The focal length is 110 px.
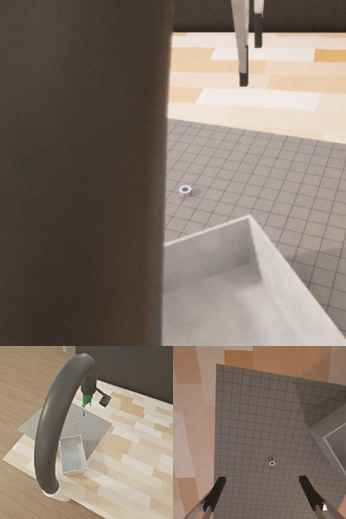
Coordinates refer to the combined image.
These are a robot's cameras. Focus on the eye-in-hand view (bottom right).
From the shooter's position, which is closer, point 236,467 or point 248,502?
point 236,467

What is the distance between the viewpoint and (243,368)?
21.8cm

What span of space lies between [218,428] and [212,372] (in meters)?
0.118

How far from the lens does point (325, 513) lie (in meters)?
0.345

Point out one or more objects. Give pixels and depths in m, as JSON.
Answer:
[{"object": "nut", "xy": [272, 463], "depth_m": 0.281}]

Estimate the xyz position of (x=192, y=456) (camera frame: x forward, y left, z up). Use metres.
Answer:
(0.273, 0.171, -0.060)

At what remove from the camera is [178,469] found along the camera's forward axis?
0.930 ft

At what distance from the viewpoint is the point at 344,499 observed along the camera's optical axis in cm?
33.0

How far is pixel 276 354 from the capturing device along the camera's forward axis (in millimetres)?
212

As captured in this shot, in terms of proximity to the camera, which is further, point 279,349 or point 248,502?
point 248,502

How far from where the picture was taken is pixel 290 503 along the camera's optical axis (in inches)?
12.92

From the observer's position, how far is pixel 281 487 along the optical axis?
30.9 centimetres

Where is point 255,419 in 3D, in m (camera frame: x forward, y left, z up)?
(0.249, 0.009, 0.030)

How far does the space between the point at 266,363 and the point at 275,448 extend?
7.49 inches

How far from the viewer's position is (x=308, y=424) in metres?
0.255

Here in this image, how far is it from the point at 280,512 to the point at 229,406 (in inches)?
13.94

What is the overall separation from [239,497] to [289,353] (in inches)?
15.11
